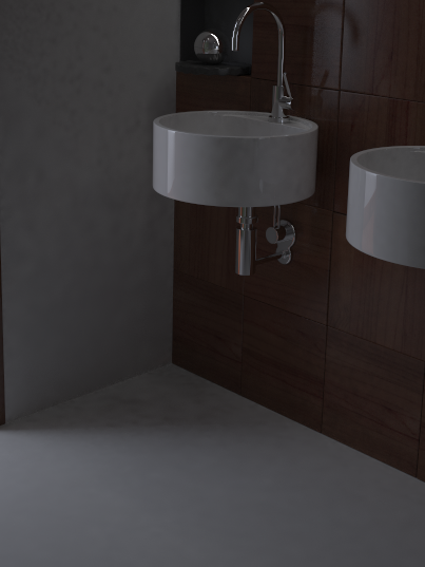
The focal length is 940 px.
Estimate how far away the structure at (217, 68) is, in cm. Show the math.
Edge pixels: (175, 66), (250, 70)
True size ≈ 21.8 cm
Size in pixels = sqrt((250 - 175)^2 + (70 - 66)^2) = 75 px
Depth = focal length * true size / size in pixels = 940 * 21.8 / 75 = 273.2 cm
